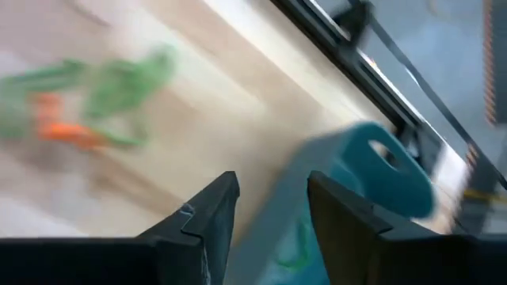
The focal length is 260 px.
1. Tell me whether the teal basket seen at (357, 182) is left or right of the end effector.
right
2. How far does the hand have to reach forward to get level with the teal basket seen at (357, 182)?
around 0.176 m
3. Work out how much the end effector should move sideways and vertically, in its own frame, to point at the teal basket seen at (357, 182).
0.117 m right, 0.098 m down
